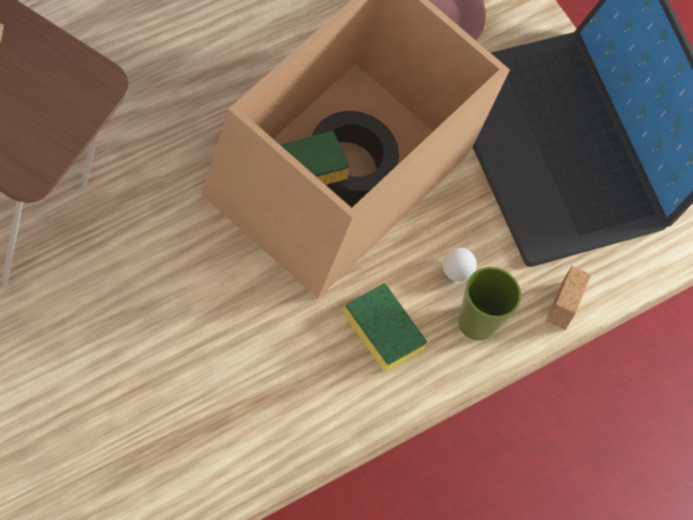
Please tell me whether the spot at pixel [585, 4] or the sponge seen at [385, 326] is farther from the camera.
Answer: the spot at pixel [585, 4]
I want to know how far the ball seen at [459, 264] is from the camera.
Answer: 3.4 m
So how far is the cup seen at [488, 302] from the spot at pixel [92, 93]?
Answer: 0.6 m
Guess how far the cup seen at [488, 302] is from the lens.
Answer: 3.4 m
Estimate depth: the box seen at [568, 297].
Answer: 3.4 m
Say whether the spot at pixel [486, 325] is located less than 5 m from the camera that shot this.
Answer: yep
What depth does the camera see the spot at pixel [319, 250] at?
Answer: 3.3 m
is the camera less than 6 m away from the spot at pixel [92, 93]
Answer: yep
